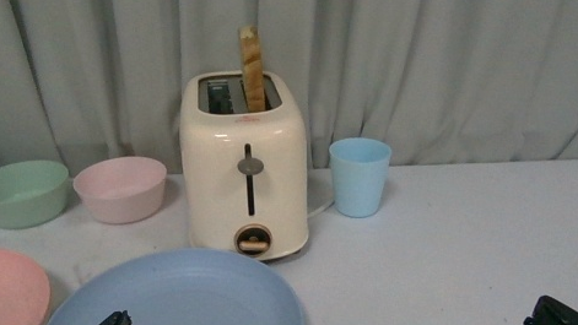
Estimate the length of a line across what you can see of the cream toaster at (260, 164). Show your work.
Real size ≈ 12.6 cm
Edges: (183, 166), (306, 164)
Size in pixels = √((306 − 183)² + (166 − 164)²) = 123 px
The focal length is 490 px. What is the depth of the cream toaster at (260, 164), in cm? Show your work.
Depth = focal length × real size ÷ size in pixels = 490 × 12.6 ÷ 123 = 50.2 cm
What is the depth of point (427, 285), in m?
0.52
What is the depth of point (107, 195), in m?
0.68
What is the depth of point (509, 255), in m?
0.56
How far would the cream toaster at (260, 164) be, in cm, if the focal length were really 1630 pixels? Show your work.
Depth = focal length × real size ÷ size in pixels = 1630 × 12.6 ÷ 123 = 167.0 cm
